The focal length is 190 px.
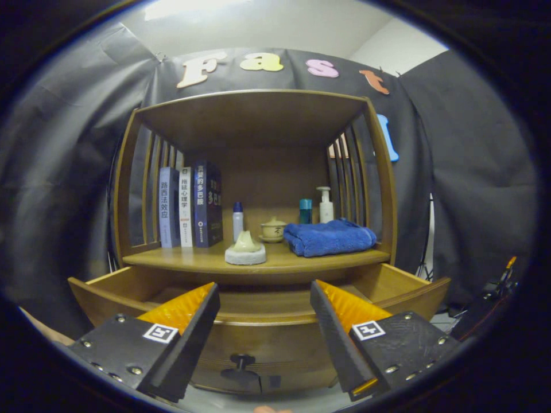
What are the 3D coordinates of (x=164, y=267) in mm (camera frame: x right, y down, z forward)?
(-199, 123, 278)

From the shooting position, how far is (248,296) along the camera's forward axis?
388 mm

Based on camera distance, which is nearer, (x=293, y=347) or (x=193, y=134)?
(x=293, y=347)

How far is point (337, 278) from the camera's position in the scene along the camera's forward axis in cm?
44.9

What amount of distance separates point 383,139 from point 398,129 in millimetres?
708

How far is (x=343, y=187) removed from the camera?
558 millimetres

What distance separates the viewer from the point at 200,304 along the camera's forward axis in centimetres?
10.0

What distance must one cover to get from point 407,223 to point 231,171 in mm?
851

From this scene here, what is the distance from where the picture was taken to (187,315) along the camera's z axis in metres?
0.08

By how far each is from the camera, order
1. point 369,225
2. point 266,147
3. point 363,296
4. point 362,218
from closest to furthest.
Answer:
point 363,296 < point 369,225 < point 362,218 < point 266,147

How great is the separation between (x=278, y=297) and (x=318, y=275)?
130 mm

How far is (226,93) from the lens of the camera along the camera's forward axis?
31.7 cm

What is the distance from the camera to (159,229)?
17.51 inches

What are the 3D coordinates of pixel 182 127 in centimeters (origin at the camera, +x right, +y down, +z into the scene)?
(-25.3, -25.7, 43.0)

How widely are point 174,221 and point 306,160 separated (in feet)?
1.67

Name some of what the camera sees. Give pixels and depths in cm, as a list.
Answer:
- square black-and-white tag [159, 332]: 5.4 cm

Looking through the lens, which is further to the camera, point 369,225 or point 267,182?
point 267,182

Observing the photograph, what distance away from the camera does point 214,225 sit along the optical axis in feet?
1.80
